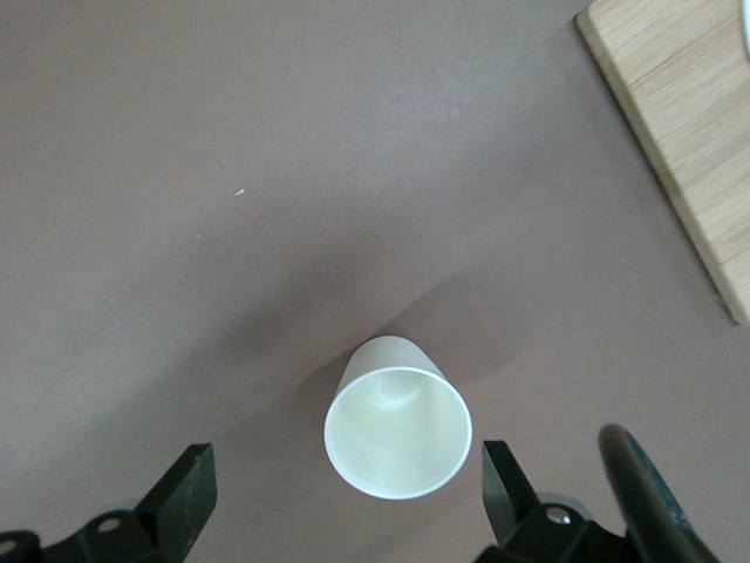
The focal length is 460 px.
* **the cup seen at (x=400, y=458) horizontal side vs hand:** right
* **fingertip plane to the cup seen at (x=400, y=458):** 91 mm
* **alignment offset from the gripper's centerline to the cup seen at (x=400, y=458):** 25 mm to the right, 52 mm down
